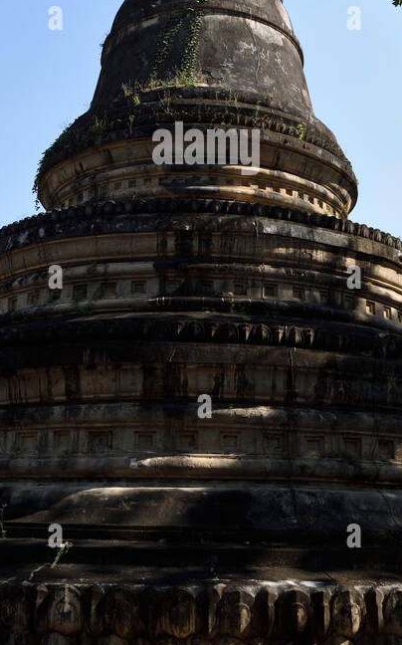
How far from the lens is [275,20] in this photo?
16.1 metres

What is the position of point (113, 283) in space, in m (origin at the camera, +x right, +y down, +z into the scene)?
(-1.16, -0.54, 11.02)

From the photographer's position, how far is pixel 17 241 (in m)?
11.9

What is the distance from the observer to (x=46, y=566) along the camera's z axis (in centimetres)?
714

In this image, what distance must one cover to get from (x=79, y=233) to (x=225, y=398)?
3621 mm

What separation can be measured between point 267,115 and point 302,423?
20.8 ft

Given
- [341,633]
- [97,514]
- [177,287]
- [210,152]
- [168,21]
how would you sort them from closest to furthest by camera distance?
[341,633], [97,514], [177,287], [210,152], [168,21]

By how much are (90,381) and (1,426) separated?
1201 millimetres

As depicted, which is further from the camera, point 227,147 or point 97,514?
point 227,147

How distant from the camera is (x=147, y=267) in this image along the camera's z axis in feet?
35.6

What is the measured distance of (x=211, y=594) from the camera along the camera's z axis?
636 centimetres

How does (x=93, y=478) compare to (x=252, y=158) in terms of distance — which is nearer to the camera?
(x=93, y=478)

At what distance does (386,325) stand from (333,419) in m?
3.42

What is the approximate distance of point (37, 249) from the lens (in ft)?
38.3

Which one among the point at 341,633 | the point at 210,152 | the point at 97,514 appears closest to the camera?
the point at 341,633

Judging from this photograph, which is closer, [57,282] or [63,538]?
[63,538]

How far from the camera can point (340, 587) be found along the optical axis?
21.8ft

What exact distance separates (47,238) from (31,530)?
4.68m

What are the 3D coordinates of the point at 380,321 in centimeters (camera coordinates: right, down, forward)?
(258, -5, 1194)

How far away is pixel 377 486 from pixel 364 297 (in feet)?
12.0

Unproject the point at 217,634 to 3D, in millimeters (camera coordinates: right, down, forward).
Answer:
(118, 2209, 6345)

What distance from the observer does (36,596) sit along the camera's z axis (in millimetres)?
6443

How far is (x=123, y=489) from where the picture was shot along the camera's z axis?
27.2 ft
